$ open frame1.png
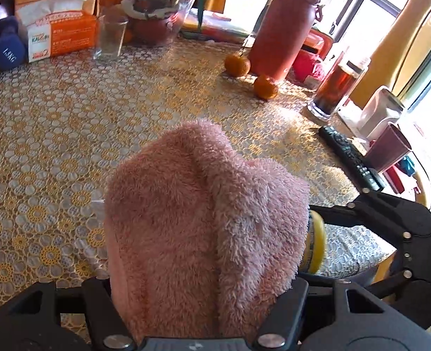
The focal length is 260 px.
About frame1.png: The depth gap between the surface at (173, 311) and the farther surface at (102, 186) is 16.6 centimetres.
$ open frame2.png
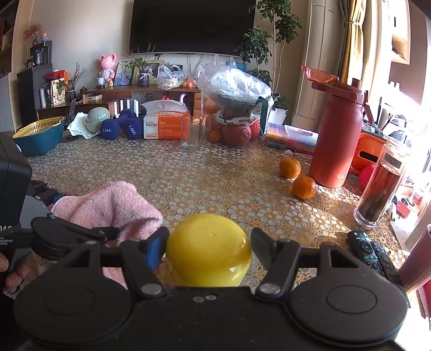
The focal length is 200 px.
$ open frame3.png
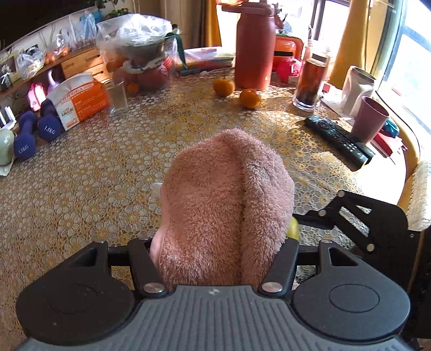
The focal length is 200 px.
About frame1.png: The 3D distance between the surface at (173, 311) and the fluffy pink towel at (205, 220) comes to 3.5 centimetres.
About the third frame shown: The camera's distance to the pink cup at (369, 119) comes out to 31.6 centimetres.
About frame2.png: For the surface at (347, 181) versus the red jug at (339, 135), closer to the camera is the red jug at (339, 135).
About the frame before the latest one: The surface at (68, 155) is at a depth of 43.8 centimetres.
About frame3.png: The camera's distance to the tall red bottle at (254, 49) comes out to 40.4 centimetres.
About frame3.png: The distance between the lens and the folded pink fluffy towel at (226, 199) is 10.0 centimetres.
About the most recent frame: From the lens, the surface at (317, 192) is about 28.7 centimetres away.
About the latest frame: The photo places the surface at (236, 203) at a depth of 9.8 centimetres.
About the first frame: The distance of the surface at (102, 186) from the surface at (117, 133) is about 8.2 centimetres.
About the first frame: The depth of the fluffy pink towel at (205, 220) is 9.6 centimetres.
